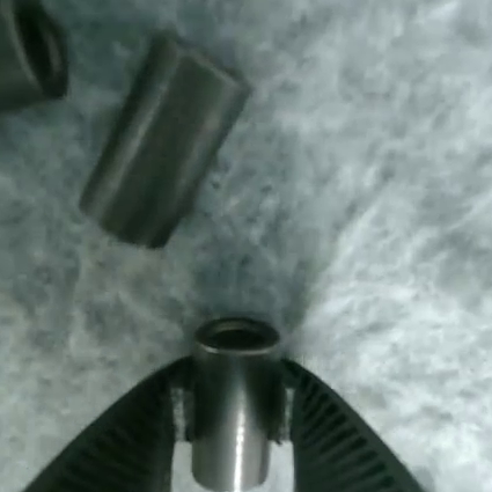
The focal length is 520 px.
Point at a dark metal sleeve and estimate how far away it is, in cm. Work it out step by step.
Location: (237, 435)
Edge pixels: (193, 405), (281, 407)
Apparent span = √((281 - 193)² + (407 - 405)²) = 88 px
Actual span ≈ 1.9 cm
Distance from the camera = focal length · actual span / apparent span = 520 · 1.9 / 88 = 11.2 cm
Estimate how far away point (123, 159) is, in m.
0.095
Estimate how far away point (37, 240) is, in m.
0.110
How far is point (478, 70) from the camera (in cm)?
9.5
